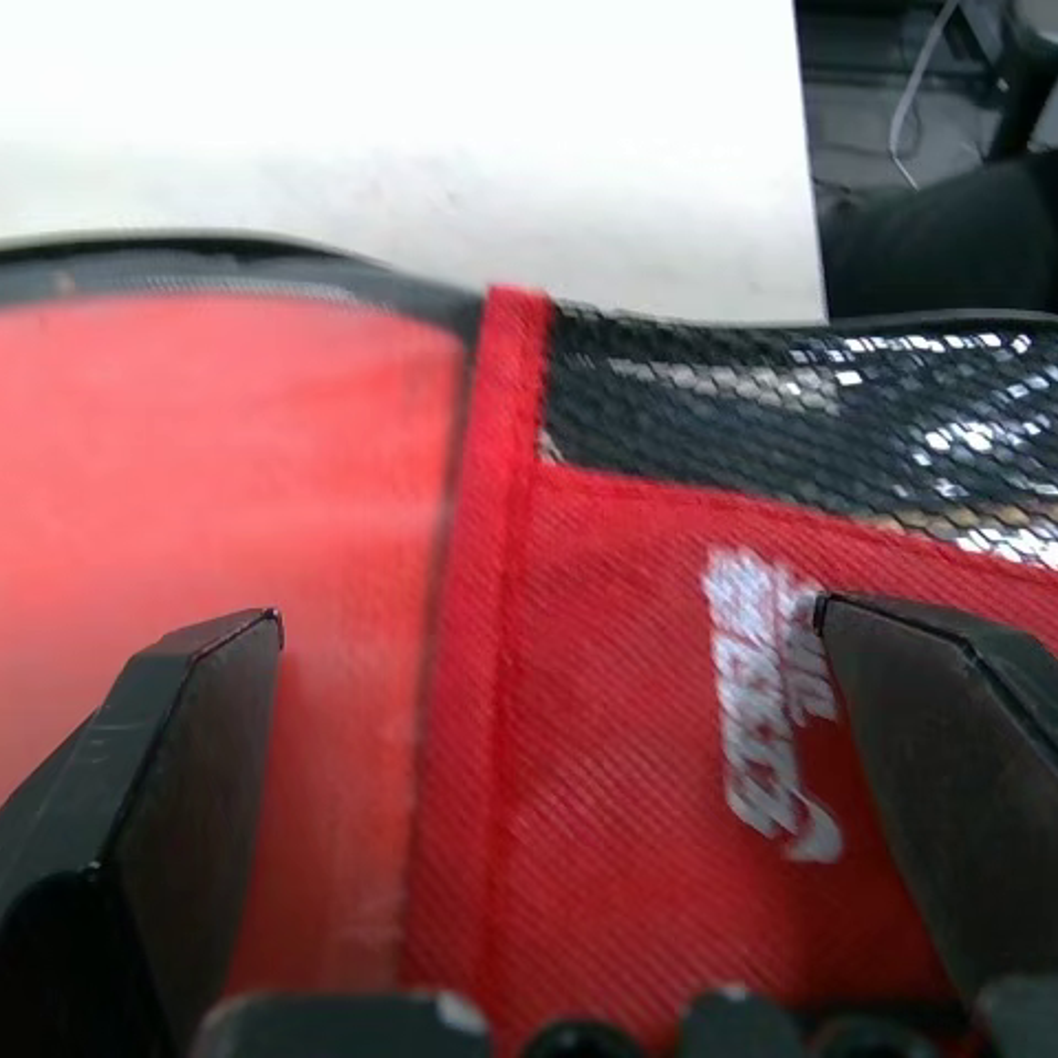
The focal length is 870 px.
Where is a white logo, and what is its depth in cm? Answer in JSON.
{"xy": [774, 706], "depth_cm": 10.2}
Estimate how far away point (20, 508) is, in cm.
12.0
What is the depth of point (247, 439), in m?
0.127
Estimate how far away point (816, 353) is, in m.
0.134
